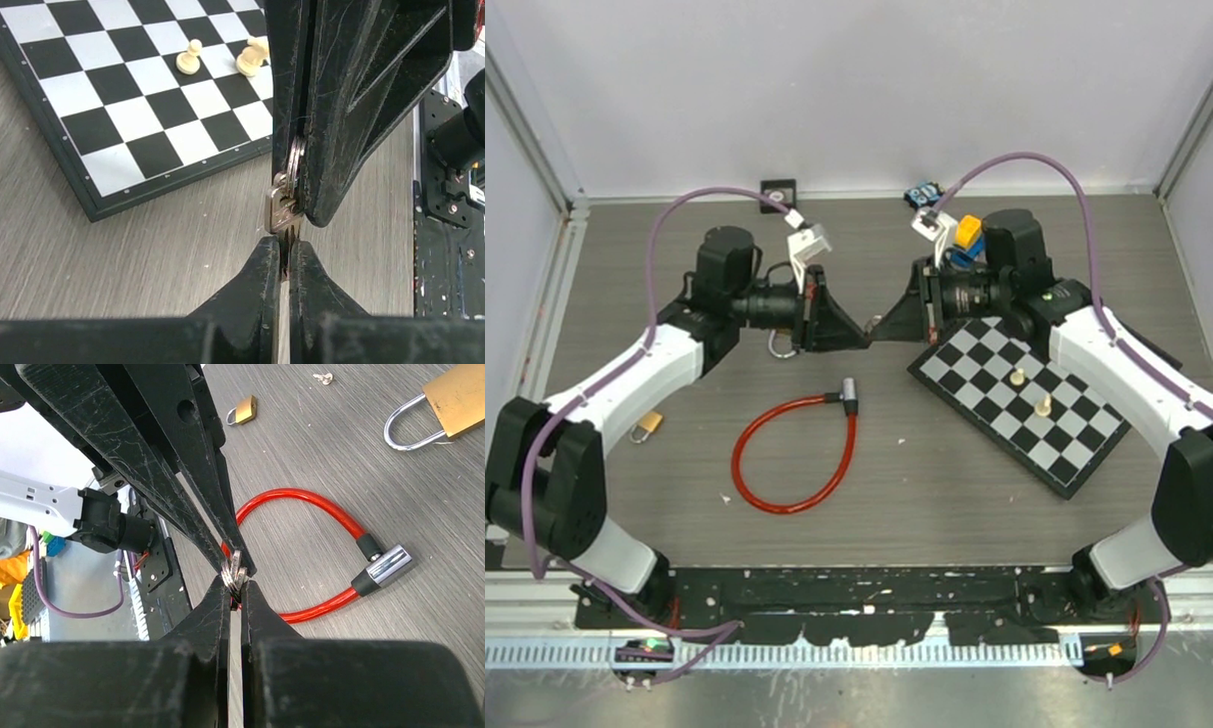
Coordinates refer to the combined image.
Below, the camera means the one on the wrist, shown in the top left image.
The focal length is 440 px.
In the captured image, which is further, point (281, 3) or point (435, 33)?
point (435, 33)

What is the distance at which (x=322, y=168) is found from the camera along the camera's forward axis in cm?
12.8

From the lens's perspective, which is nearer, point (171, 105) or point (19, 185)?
point (19, 185)

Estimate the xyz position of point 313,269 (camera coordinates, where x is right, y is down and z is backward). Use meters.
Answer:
(0.018, 0.022, -0.111)

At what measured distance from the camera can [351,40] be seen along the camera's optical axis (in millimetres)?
114

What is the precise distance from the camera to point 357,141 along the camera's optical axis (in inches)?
5.57

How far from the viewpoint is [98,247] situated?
339 millimetres

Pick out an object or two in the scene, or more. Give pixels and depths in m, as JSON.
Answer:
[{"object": "black-and-white chessboard", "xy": [112, 70], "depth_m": 0.389}, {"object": "small silver key", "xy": [280, 208], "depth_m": 0.134}]

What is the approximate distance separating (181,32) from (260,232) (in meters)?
0.21

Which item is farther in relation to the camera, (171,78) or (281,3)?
(171,78)

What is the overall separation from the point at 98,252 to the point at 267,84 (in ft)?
0.76

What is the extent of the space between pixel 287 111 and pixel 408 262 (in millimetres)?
370

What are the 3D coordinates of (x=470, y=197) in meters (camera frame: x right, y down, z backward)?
(0.280, 0.019, -0.514)

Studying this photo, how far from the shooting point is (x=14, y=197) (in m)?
0.34

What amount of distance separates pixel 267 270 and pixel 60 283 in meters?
0.25

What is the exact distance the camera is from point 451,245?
0.48 meters

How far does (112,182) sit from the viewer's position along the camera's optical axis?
13.57 inches

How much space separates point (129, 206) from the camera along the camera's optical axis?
1.123 feet
